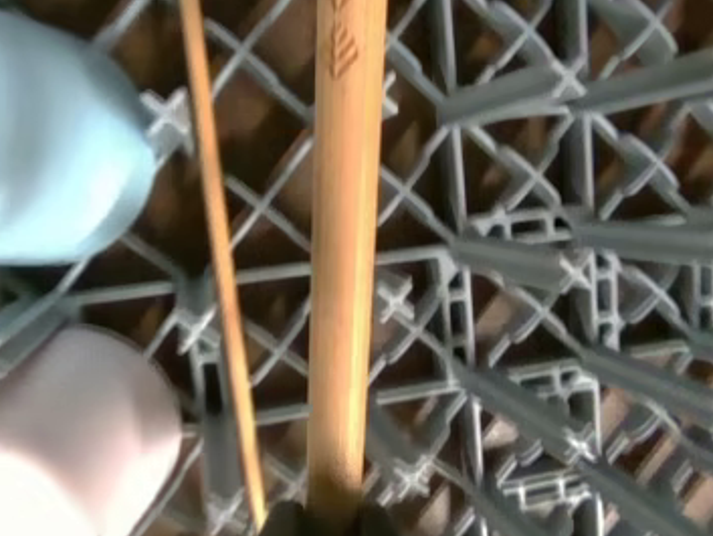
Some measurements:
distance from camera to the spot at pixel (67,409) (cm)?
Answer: 17.2 cm
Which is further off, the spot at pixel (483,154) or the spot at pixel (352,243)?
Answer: the spot at pixel (483,154)
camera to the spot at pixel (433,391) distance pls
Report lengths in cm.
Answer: 27.0 cm
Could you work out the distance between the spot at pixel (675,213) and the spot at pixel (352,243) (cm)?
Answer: 25.3 cm
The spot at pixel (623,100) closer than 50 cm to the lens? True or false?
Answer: true
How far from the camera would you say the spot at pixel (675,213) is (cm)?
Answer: 29.4 cm
